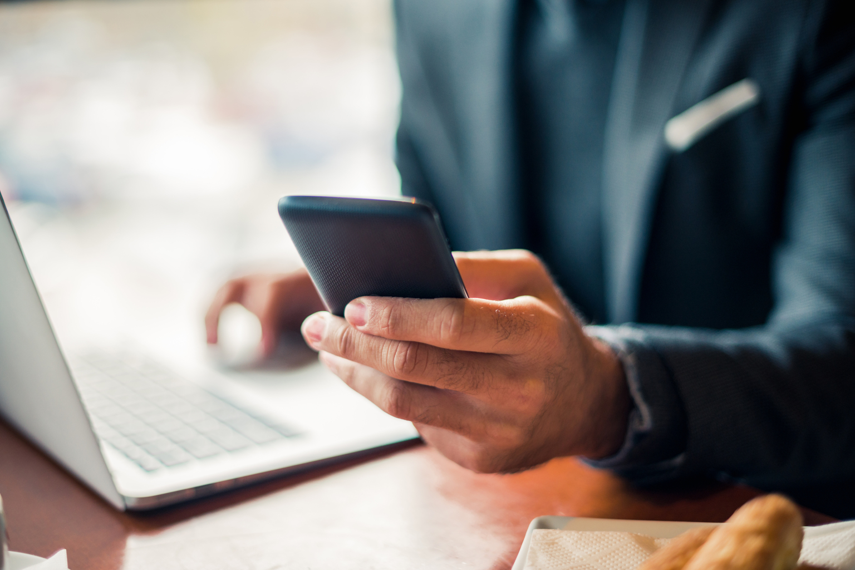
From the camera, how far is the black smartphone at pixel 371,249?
25.9 centimetres.
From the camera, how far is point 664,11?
54.4 centimetres.
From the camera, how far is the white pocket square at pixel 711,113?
54.7 centimetres.
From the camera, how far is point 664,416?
34.8 centimetres.
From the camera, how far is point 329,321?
29.9 centimetres.
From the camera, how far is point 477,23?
69.6 centimetres.
